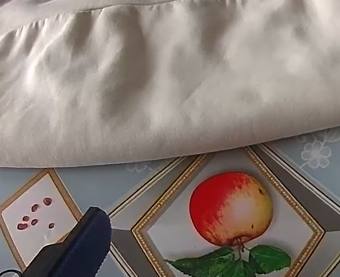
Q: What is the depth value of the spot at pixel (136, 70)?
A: 25.2 cm
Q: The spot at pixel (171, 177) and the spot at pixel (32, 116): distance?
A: 12.0 cm
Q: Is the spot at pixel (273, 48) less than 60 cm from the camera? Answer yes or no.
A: Yes
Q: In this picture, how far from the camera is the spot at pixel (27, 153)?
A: 23.7 cm
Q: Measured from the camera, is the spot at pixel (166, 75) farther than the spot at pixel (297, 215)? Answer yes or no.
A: Yes
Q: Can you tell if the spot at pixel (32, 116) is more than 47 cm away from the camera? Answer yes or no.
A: No
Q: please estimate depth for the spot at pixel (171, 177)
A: 23.0 cm
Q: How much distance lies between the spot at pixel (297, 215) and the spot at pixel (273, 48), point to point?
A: 13.0 cm
